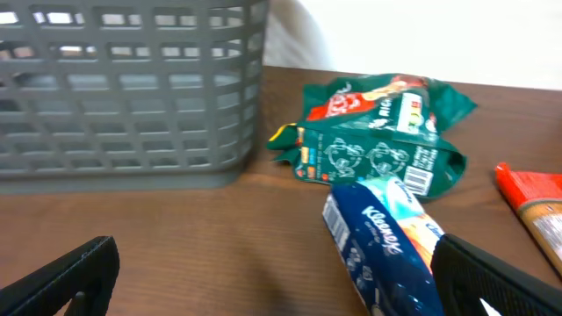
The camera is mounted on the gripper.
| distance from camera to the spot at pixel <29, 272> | 241 mm |
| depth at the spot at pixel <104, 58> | 199 mm |
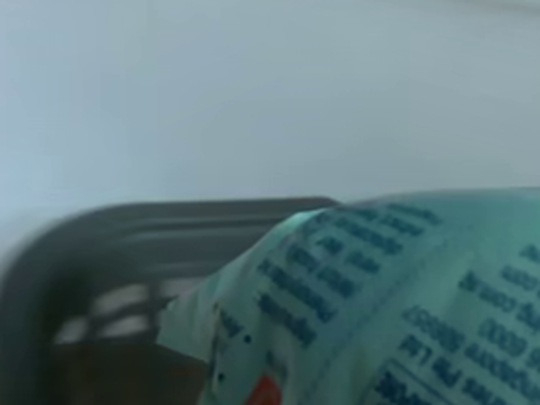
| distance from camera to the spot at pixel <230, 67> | 488 mm |
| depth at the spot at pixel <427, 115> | 573 mm |
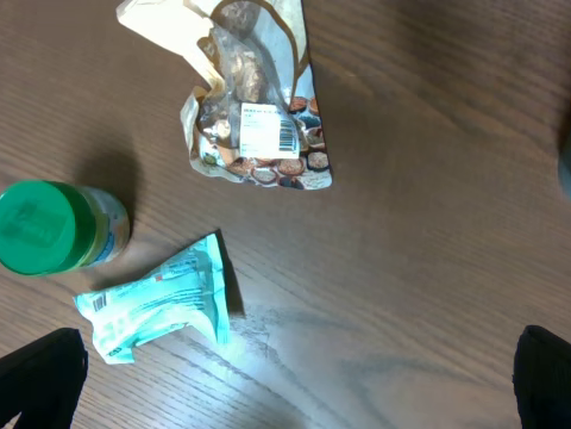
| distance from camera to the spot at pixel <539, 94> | 317 mm |
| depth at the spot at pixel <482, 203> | 317 mm |
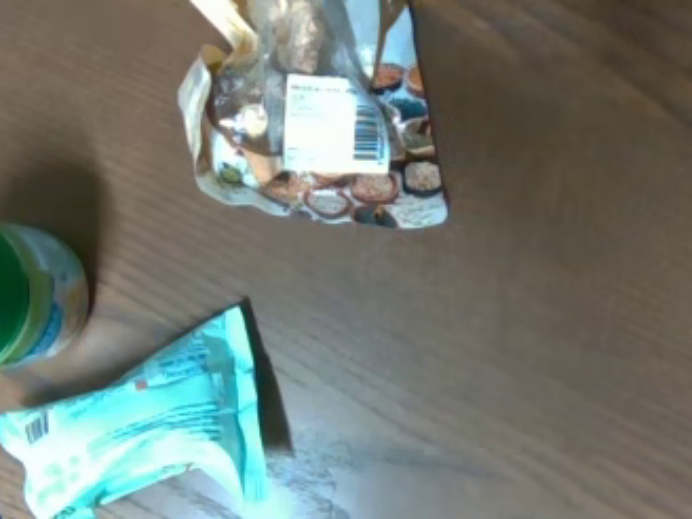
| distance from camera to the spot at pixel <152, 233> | 335 mm |
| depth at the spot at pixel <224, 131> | 281 mm |
